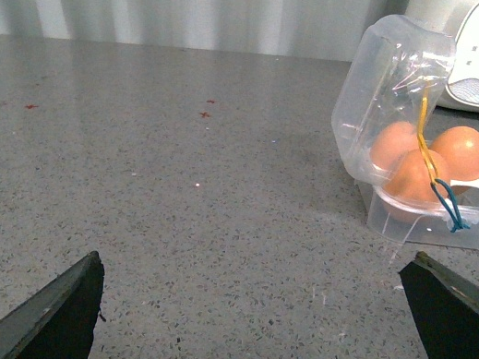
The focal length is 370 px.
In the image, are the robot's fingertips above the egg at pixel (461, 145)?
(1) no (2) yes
(1) no
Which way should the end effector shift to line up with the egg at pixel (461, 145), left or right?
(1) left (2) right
(2) right
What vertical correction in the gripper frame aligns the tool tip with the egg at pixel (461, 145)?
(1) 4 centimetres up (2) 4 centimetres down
(2) 4 centimetres down
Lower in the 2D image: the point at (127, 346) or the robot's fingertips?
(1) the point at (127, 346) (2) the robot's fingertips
(1) the point at (127, 346)
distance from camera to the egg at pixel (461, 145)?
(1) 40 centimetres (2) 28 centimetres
(2) 28 centimetres
